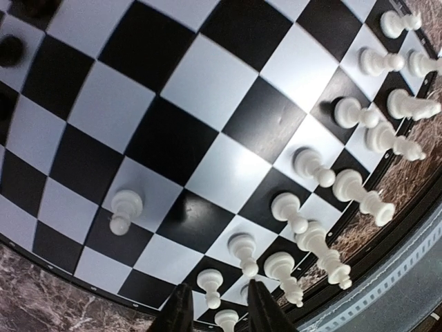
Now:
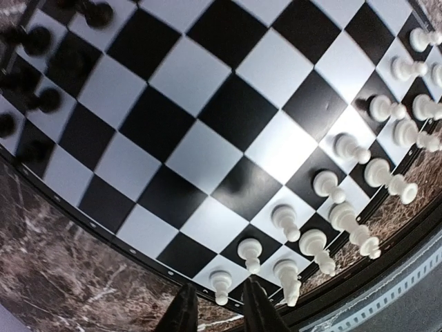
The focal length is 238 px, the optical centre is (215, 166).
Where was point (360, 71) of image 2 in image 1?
[319, 71]
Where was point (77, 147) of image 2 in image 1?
[17, 195]
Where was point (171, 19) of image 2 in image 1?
[81, 43]
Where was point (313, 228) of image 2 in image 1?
[278, 251]
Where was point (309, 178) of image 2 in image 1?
[266, 201]
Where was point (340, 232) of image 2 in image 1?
[308, 251]
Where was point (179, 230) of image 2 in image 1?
[132, 268]
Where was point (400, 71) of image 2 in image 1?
[370, 65]
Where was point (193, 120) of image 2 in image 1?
[122, 157]
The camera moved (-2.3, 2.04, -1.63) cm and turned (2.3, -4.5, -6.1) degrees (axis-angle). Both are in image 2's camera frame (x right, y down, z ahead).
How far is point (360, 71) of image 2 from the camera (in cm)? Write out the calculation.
Match in image 1: (319, 71)
Lens distortion: too large to triangulate
Depth ≈ 11.5 cm
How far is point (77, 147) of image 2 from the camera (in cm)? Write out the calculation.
Match in image 1: (17, 195)
Lens distortion: too large to triangulate
Depth ≈ 12.7 cm
